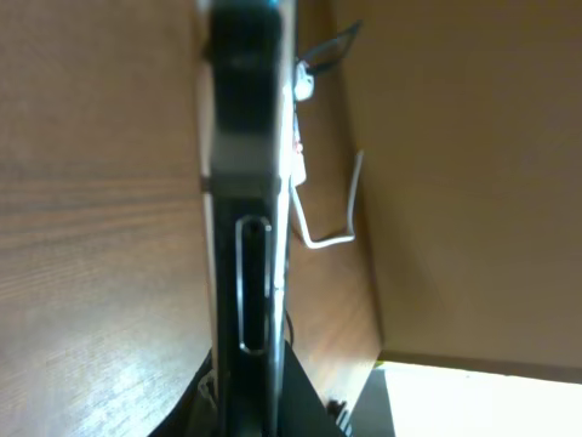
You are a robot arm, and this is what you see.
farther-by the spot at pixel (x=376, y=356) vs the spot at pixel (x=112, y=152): 54.5 cm
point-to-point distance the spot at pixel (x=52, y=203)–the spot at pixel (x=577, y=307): 80.9 cm
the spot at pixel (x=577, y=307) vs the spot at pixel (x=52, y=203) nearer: The spot at pixel (x=52, y=203)
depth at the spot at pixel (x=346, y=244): 73.1 cm
